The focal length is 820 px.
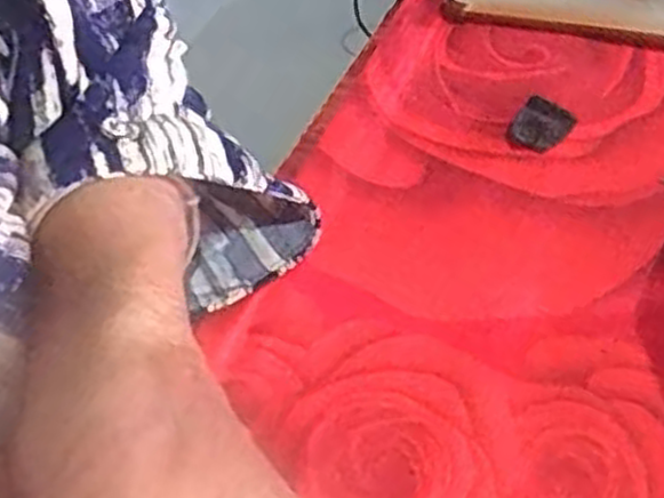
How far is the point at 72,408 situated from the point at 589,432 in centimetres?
16.5

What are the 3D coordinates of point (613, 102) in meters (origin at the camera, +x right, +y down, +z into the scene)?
(0.134, -0.070, 0.368)

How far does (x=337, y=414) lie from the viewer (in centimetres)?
29.1

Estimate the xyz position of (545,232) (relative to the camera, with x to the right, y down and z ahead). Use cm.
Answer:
(9.0, -0.7, 33.1)

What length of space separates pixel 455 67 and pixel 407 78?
0.025 meters

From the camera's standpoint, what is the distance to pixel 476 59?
0.400 m

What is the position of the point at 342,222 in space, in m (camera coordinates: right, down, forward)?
(0.006, -0.012, 0.344)

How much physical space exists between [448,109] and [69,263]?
193 millimetres

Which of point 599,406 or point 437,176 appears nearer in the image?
point 599,406

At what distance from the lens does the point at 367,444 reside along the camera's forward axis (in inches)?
11.13

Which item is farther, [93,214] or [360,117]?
[360,117]

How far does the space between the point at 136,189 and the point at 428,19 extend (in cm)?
21.2

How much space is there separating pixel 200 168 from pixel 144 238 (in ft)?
0.147

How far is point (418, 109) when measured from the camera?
0.383 m

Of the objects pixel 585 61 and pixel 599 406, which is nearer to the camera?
pixel 599 406

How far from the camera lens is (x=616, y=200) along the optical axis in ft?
1.106

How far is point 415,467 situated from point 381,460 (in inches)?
0.45

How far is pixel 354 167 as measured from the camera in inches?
14.24

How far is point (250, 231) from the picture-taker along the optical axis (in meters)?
0.350

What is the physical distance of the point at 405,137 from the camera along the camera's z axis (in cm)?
37.1

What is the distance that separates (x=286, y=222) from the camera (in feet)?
1.140
